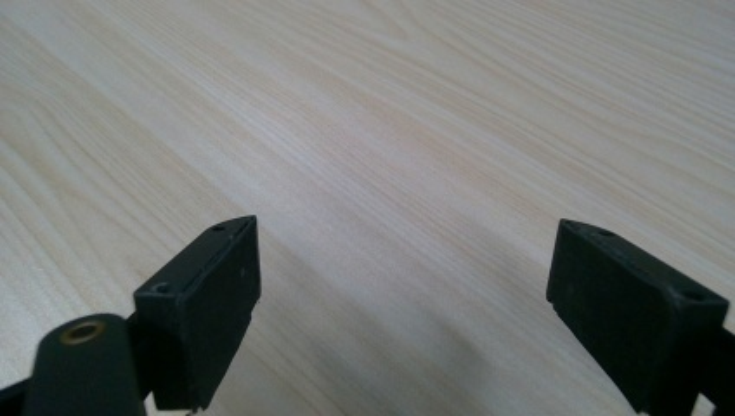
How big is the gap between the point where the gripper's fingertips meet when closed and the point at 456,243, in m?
0.042

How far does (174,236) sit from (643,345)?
0.458ft

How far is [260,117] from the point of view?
0.552 ft

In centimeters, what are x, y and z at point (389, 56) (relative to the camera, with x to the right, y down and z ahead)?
(1.2, -7.9, 19.7)

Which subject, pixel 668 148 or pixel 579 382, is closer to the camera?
pixel 579 382

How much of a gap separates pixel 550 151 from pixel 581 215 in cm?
3.4

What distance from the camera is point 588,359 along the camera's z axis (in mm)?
127

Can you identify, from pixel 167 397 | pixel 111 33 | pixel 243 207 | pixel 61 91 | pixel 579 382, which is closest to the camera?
pixel 167 397

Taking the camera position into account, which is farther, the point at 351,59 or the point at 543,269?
the point at 351,59

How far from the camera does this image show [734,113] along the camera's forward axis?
0.648 ft

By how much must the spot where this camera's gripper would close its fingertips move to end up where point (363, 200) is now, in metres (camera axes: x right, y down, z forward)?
(-0.010, -0.010, 0.039)

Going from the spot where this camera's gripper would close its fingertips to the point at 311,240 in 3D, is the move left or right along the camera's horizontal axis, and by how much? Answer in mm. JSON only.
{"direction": "left", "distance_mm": 30}

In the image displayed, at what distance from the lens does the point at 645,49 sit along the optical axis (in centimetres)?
22.2

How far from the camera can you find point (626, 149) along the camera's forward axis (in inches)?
7.04

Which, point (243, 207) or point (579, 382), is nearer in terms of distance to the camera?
point (579, 382)

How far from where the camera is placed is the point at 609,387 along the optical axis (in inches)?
4.83

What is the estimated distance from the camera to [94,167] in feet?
0.487

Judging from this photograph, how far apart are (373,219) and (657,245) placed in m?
0.117

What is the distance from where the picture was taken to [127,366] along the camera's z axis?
0.051 m

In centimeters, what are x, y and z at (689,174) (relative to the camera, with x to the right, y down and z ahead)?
(15.0, -1.6, 17.4)

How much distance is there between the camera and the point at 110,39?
186 mm

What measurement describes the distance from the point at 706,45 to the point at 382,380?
275 millimetres

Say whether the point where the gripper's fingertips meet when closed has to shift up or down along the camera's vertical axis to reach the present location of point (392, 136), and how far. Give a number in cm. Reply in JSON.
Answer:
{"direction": "up", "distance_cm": 3.9}

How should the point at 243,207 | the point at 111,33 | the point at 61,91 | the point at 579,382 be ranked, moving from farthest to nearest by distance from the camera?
1. the point at 111,33
2. the point at 61,91
3. the point at 243,207
4. the point at 579,382

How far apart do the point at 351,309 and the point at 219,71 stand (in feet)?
0.427

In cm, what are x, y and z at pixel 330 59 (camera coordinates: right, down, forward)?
(-1.9, -7.5, 19.1)

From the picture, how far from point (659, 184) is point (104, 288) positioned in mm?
228
